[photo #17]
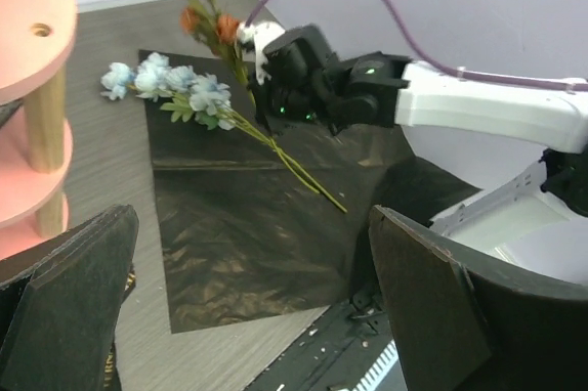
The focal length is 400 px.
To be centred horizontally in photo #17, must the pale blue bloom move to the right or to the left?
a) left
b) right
b
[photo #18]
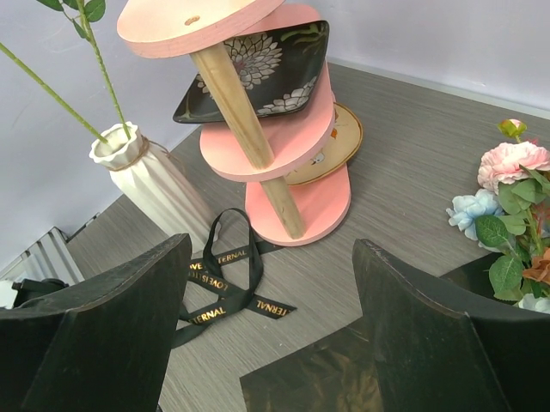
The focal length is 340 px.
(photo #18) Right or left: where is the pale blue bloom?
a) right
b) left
a
